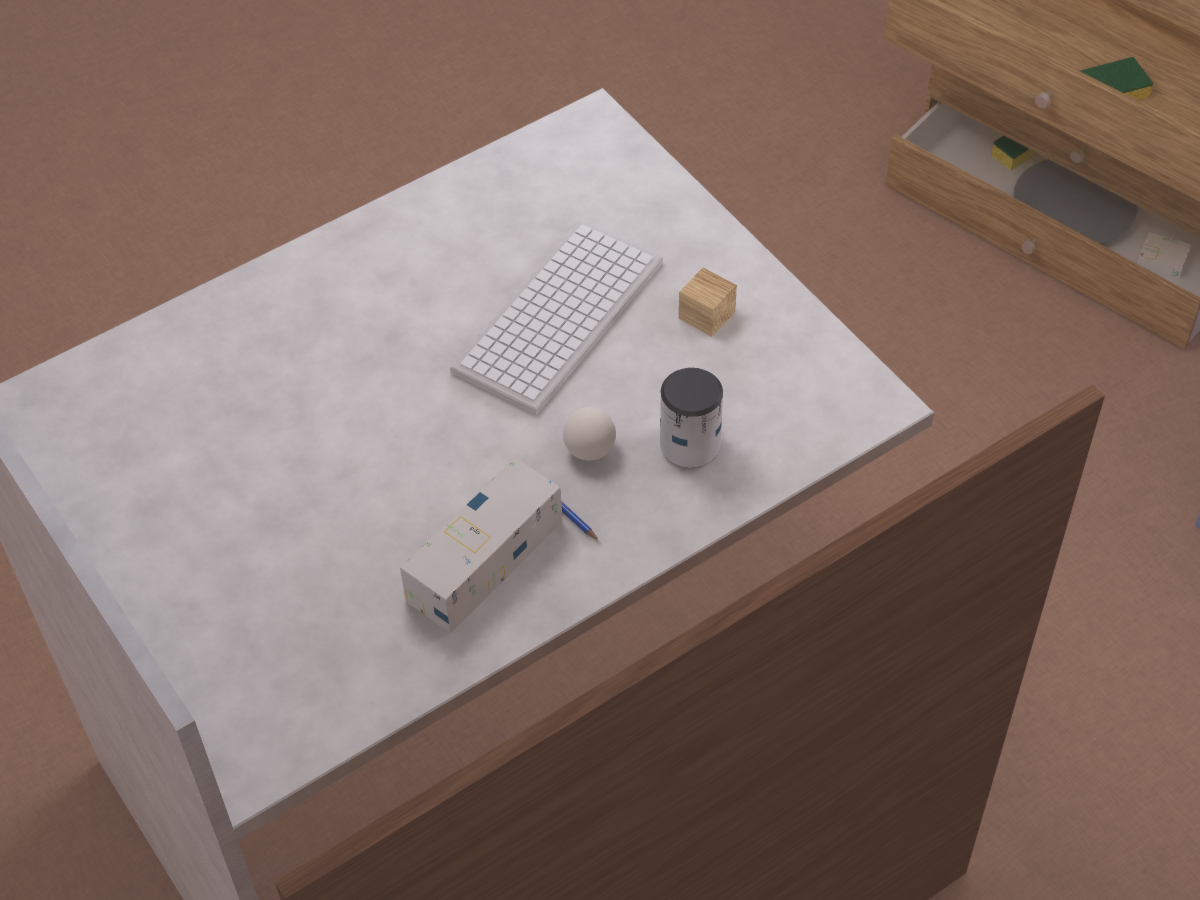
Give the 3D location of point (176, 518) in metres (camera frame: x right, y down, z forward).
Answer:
(-0.508, 0.082, 2.418)

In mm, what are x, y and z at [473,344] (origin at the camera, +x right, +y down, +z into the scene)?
(-160, -134, 2557)

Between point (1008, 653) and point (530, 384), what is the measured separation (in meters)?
0.69

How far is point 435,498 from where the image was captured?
2.43 meters

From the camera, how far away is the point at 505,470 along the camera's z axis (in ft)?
7.76

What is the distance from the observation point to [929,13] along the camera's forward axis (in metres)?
3.52

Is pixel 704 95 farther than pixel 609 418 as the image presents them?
Yes

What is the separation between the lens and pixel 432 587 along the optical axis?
2.27m

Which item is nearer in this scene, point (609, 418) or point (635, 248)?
point (609, 418)

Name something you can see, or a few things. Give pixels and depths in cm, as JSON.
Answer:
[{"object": "ball", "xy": [589, 433], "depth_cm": 241.2}]

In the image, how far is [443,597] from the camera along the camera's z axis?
88.92 inches

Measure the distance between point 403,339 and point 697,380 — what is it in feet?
1.37

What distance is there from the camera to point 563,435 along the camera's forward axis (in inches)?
95.90

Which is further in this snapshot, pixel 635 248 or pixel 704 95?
pixel 704 95

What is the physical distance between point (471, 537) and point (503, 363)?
30.9 cm

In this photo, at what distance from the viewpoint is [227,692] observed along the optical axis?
2.27 m

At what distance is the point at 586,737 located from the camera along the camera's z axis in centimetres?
199.2

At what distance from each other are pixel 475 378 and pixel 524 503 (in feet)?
0.82
